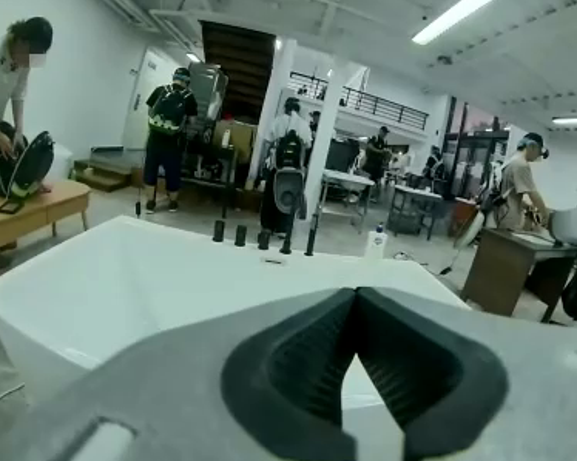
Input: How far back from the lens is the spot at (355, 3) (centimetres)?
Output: approximately 177.0 cm
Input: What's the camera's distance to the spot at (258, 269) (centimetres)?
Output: approximately 96.0 cm
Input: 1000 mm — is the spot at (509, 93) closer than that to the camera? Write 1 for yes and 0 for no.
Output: 0
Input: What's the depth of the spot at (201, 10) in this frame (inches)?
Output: approximately 97.2 in
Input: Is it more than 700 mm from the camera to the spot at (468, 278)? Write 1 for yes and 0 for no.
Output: 1
